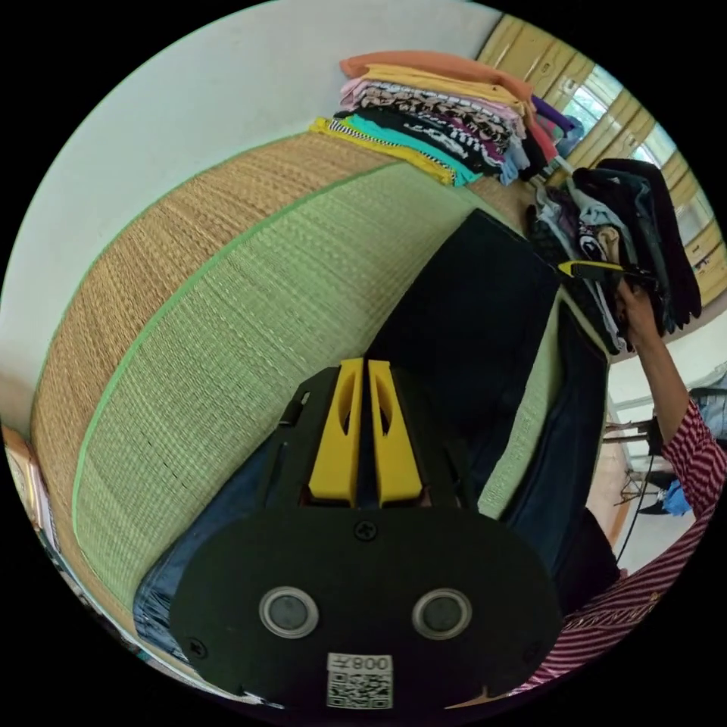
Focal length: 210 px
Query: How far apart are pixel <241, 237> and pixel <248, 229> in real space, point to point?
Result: approximately 1.9 centimeters
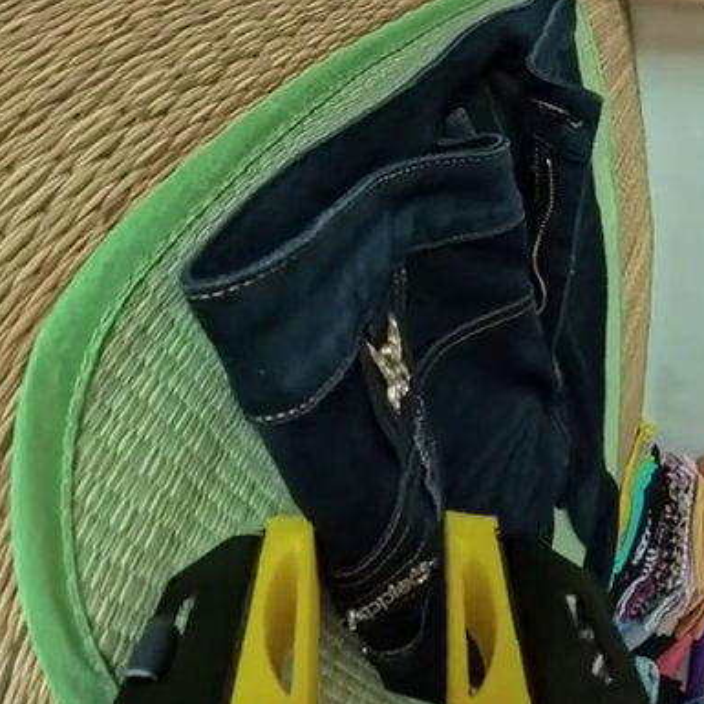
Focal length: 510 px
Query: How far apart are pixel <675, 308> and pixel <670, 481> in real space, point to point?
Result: approximately 49.6 centimeters
